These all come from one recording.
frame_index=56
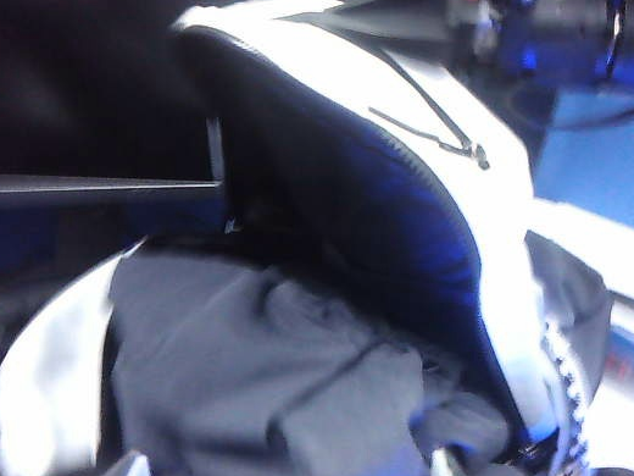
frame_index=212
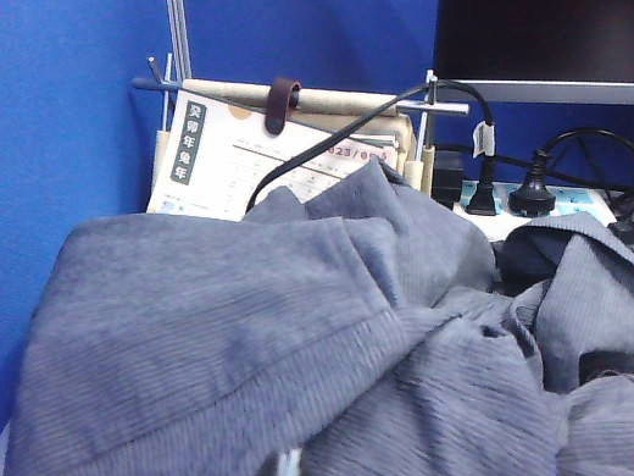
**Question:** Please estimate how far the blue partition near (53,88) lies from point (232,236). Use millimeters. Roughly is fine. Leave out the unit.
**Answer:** 173

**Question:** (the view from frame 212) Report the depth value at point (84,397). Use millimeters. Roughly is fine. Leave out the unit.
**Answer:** 165

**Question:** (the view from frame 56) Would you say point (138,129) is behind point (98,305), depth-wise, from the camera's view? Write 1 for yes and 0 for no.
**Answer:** 1

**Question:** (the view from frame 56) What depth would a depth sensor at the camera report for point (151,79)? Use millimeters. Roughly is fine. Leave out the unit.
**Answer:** 489

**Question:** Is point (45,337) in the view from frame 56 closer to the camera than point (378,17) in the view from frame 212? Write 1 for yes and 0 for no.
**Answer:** 1

